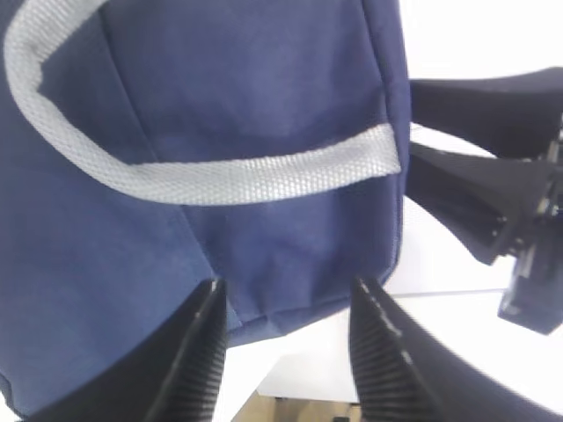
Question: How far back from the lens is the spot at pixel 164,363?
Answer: approximately 77 mm

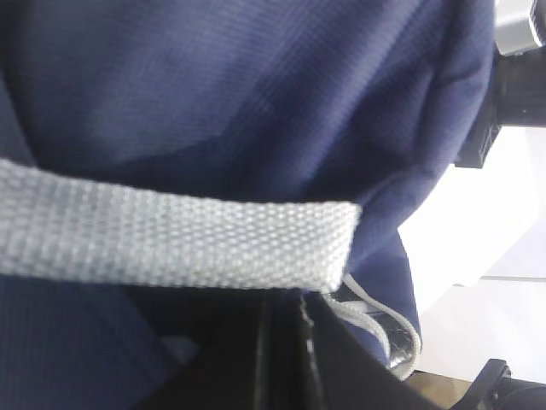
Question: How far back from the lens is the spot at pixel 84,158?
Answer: approximately 97 mm

